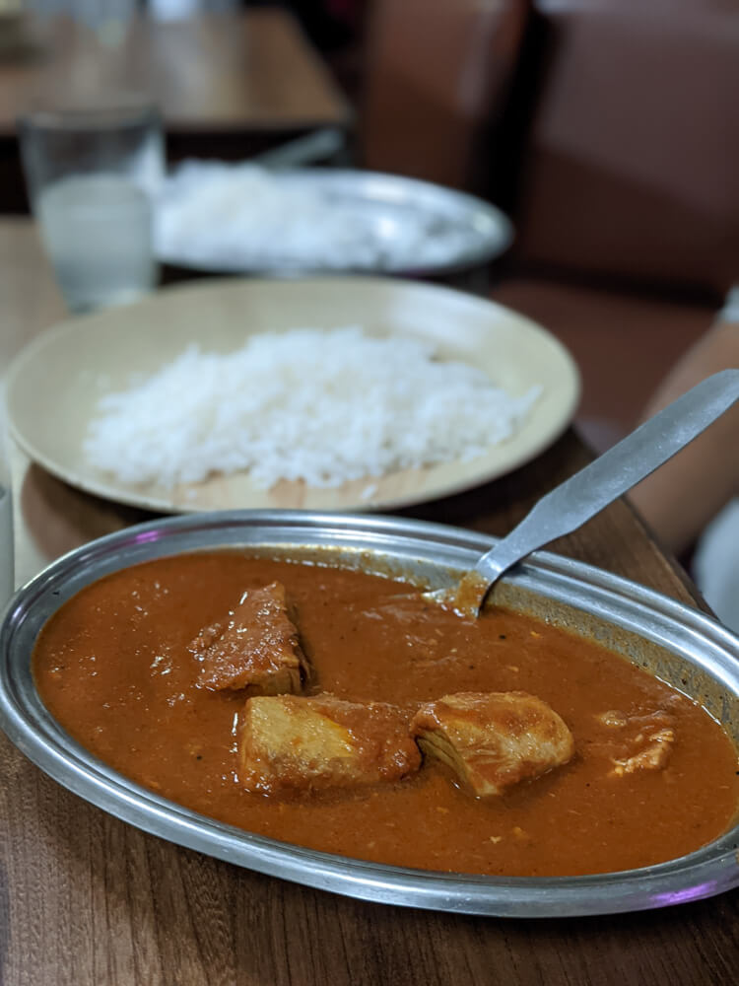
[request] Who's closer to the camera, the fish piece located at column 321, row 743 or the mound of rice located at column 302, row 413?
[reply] Out of the fish piece located at column 321, row 743 and the mound of rice located at column 302, row 413, closest to the camera is the fish piece.
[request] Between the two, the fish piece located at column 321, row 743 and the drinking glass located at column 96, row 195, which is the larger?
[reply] In the comparison of the fish piece located at column 321, row 743 and the drinking glass located at column 96, row 195, the larger is the drinking glass.
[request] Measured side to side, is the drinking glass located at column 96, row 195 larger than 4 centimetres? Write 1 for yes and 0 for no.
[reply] 1
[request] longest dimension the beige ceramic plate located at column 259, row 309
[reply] In the real world, the longest dimension of the beige ceramic plate located at column 259, row 309 is about 28.6 centimetres.
